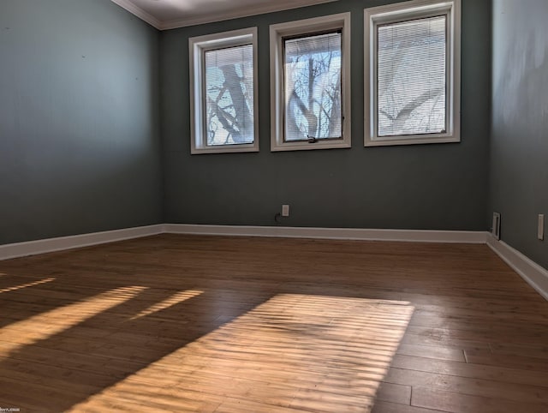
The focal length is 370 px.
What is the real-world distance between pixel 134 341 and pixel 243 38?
373 cm

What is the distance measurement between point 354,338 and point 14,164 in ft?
9.27

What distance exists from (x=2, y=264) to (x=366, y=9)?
377 centimetres

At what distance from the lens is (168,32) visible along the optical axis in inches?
173

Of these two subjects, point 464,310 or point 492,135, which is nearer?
point 464,310

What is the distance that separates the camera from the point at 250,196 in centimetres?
410

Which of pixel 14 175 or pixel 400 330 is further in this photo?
pixel 14 175

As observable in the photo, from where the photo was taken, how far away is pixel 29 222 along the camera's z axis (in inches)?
115

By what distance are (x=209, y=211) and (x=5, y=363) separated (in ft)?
10.7

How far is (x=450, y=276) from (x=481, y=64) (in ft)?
7.44

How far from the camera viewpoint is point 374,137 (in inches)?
145

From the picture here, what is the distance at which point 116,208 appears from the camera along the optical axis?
3777 millimetres

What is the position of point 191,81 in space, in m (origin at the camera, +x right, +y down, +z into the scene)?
(-0.96, -1.45, 4.31)

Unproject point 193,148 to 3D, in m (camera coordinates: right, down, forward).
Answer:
(-0.95, -0.68, 4.32)

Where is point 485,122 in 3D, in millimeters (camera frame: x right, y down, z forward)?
(1917, -755, 3340)

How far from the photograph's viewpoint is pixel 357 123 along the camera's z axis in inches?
146

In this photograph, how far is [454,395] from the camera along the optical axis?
854mm

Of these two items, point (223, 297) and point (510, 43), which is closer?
point (223, 297)

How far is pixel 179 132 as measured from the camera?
440 centimetres

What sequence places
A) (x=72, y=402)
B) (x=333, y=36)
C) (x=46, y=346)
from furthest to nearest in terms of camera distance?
(x=333, y=36) → (x=46, y=346) → (x=72, y=402)

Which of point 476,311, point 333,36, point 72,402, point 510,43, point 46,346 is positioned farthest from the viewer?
point 333,36

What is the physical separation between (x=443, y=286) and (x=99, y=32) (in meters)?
3.71

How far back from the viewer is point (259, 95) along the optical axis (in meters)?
4.04
